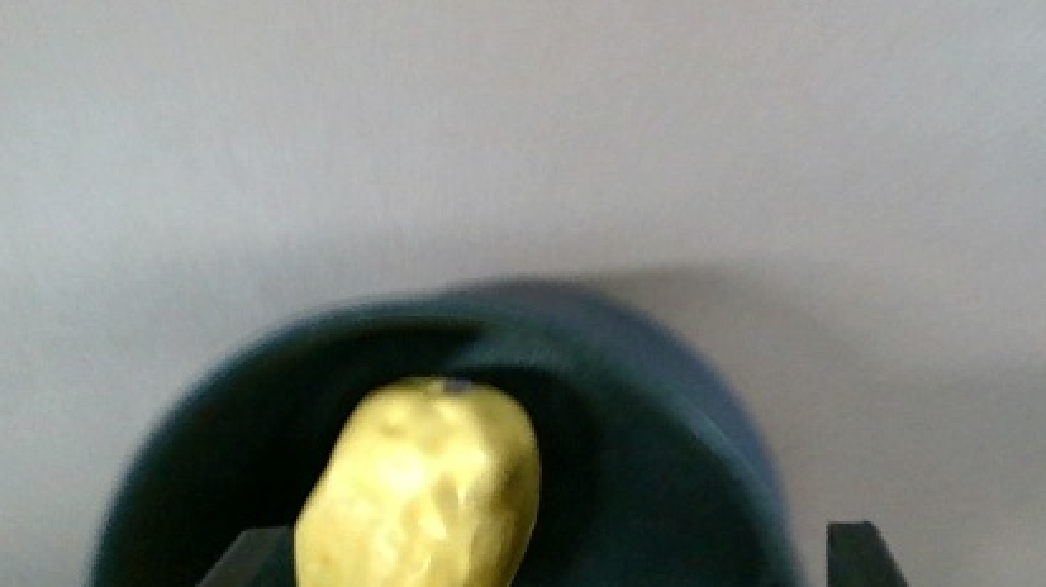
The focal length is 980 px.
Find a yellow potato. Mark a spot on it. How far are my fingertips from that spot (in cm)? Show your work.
Where the fingertips would meet: at (562, 547), depth: about 16.4 cm
Yellow potato: at (414, 522), depth: about 23.0 cm
Ahead = object depth - fingertip depth = 23.0 - 16.4 = 6.6 cm
Right of the fingertips: about -3.9 cm
Down from the fingertips: about 1.8 cm
Straight-line distance = sqrt(ahead^2 + right^2 + down^2) = sqrt(6.6^2 + (-3.9)^2 + 1.8^2) = 7.9 cm
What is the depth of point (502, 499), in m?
0.241
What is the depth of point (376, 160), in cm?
29.6
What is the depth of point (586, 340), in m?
0.210
